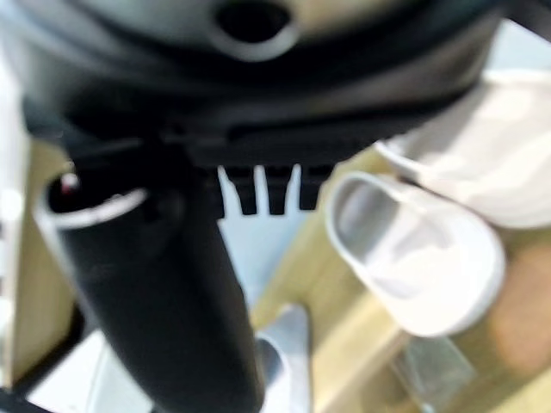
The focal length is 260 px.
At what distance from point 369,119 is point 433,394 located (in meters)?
0.413

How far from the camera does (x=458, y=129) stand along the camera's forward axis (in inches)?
7.92

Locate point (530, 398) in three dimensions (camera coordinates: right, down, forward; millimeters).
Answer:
(242, 174, 235)

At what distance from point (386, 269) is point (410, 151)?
0.351 feet

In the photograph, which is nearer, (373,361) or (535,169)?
(535,169)

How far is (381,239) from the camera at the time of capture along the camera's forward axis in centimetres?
24.1

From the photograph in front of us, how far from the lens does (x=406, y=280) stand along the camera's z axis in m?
0.191

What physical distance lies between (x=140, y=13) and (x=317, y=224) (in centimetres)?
39.1

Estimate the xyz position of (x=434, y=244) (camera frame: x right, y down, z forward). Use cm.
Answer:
(10.9, 2.1, 17.7)

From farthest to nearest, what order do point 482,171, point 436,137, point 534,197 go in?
point 436,137, point 482,171, point 534,197

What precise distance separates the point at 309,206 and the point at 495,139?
0.443 ft

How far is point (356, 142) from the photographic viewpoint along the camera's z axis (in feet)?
0.208

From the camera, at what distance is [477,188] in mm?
163

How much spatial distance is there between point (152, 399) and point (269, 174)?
8.6 centimetres

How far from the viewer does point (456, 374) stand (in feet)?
1.030

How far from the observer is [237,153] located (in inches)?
2.54

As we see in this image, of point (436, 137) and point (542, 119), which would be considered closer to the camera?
point (542, 119)

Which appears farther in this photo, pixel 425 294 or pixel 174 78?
pixel 425 294

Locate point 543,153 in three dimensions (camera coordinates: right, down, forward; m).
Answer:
(0.138, -0.031, 0.131)

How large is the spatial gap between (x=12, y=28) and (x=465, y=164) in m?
0.226

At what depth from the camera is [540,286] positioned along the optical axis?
0.273 metres

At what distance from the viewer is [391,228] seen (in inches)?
9.20

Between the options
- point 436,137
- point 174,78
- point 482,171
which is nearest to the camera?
point 174,78
